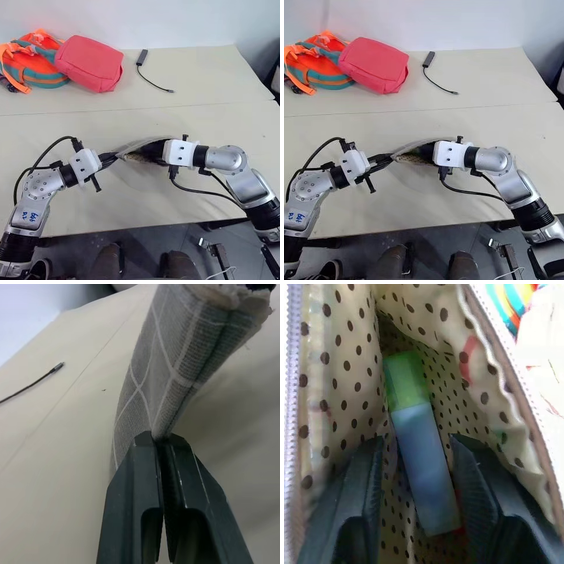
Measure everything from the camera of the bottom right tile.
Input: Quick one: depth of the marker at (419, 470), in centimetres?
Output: 12.1 cm
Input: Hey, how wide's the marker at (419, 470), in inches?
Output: 0.9 in
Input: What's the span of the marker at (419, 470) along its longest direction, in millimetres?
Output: 97 mm
